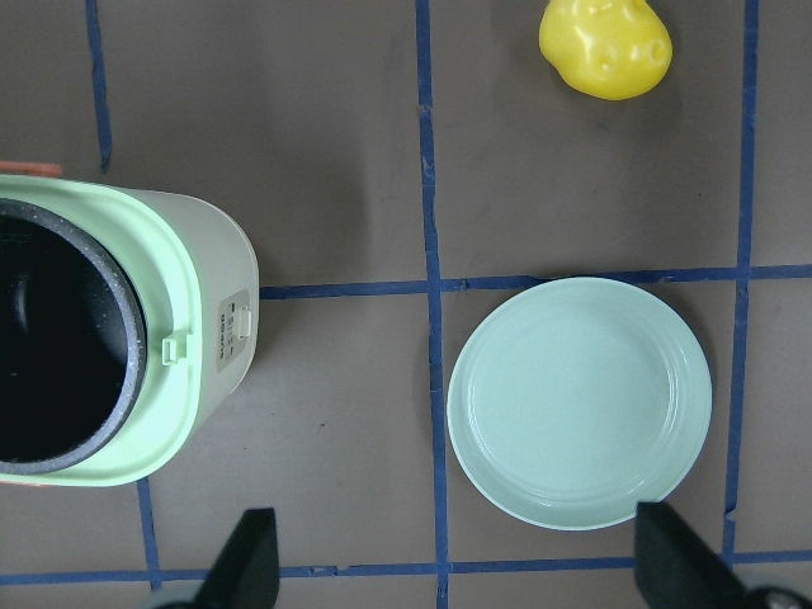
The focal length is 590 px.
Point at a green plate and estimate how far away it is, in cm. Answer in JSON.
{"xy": [579, 392], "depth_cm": 46.2}
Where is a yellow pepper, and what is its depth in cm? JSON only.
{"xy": [607, 47], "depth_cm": 38.3}
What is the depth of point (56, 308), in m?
0.394
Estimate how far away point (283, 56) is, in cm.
43.2
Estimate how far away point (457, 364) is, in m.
0.443
